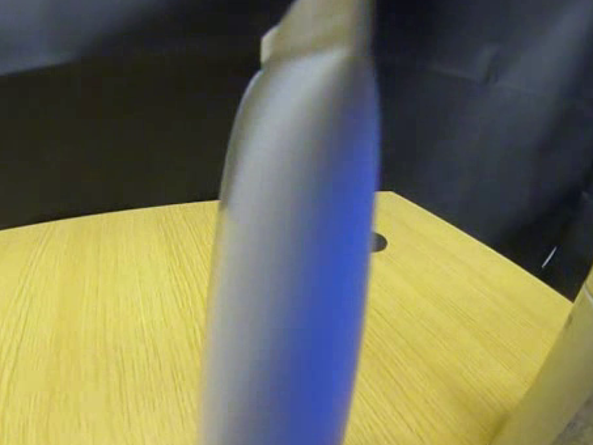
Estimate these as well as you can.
The table at (42, 331) vs the point at (90, 42), which is nearer the lens?
A: the table at (42, 331)
B: the point at (90, 42)
A
The point at (149, 293) vs the point at (431, 405), which is nearer the lens?
A: the point at (431, 405)
B: the point at (149, 293)
A
The point at (109, 261) vs the point at (445, 194), which is nearer the lens?
A: the point at (109, 261)
B: the point at (445, 194)
A
The point at (575, 97) vs the point at (557, 439), which is nearer the lens?
A: the point at (557, 439)
B: the point at (575, 97)
A
how far away is the table at (42, 331) from the point at (109, 261)
A: 0.095 m
B: 0.058 m
C: 0.036 m
D: 0.022 m
A
What's the 3D distance the point at (575, 97) to the point at (445, 194)?
A: 0.790 m
B: 1.264 m
C: 0.494 m
D: 0.309 m
D
